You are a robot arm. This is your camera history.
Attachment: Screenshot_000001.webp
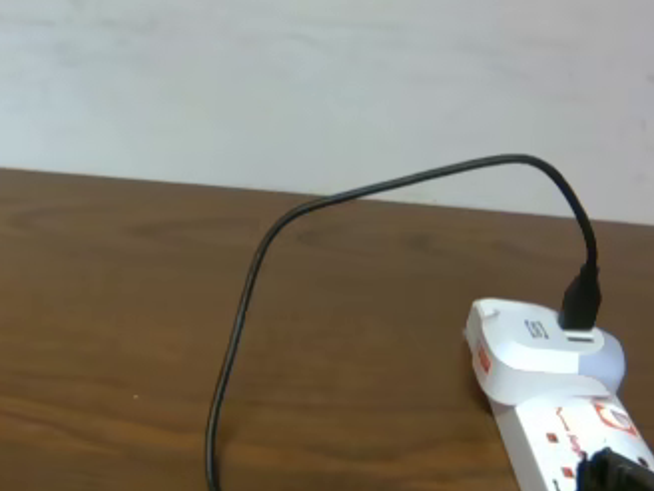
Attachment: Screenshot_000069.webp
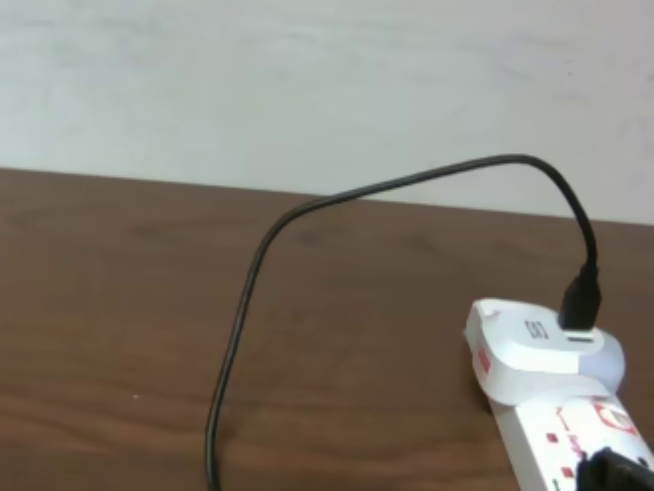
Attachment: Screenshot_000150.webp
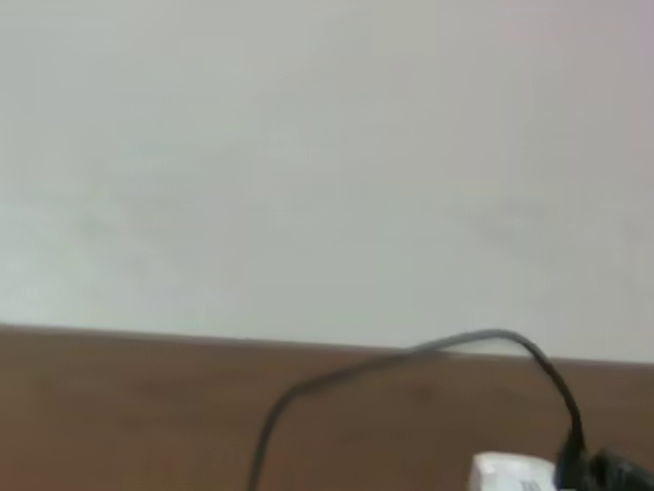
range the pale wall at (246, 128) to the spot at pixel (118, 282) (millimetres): 199
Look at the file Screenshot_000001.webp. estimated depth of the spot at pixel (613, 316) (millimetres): 488
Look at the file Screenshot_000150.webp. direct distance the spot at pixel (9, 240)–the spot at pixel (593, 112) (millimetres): 552
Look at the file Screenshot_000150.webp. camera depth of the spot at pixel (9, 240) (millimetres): 613
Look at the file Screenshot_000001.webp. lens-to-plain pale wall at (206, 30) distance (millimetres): 557
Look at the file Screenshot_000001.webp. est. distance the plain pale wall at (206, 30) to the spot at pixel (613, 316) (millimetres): 392
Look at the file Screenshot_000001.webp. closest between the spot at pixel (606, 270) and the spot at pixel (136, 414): spot at pixel (136, 414)
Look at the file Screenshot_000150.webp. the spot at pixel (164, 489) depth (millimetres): 414
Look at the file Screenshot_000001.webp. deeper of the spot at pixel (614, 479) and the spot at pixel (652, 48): spot at pixel (652, 48)
